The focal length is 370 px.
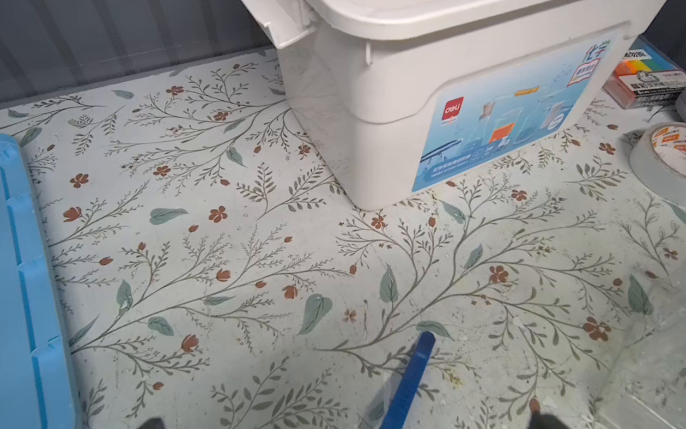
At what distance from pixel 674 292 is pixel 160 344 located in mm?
389

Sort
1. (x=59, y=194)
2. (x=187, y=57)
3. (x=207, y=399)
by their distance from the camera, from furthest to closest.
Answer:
(x=187, y=57)
(x=59, y=194)
(x=207, y=399)

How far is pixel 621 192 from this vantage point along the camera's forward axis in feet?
1.14

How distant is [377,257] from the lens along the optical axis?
30.1cm

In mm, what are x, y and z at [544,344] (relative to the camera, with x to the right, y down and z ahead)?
(145, 88, 259)

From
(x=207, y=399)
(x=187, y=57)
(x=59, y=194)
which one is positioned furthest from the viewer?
(x=187, y=57)

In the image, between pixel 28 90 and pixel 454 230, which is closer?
pixel 454 230

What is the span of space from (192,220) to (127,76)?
260 mm

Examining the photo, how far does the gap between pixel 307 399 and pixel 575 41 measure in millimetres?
309

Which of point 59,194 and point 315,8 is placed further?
point 59,194

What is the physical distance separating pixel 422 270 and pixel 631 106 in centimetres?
33.8

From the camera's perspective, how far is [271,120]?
1.338 feet

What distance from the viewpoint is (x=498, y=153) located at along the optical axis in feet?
1.15

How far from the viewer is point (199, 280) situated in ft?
0.95

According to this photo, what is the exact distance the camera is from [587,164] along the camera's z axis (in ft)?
1.21

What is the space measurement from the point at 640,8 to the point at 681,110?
18.8 centimetres

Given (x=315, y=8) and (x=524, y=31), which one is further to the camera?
(x=524, y=31)

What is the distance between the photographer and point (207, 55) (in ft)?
1.69

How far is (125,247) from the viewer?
307mm

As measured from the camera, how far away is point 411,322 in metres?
0.27

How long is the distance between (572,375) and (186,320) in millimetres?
274

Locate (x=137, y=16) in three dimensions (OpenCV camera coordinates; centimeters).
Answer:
(-24.6, -22.1, 45.2)

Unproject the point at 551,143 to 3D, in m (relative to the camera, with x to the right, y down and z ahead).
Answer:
(0.222, -0.070, 0.389)
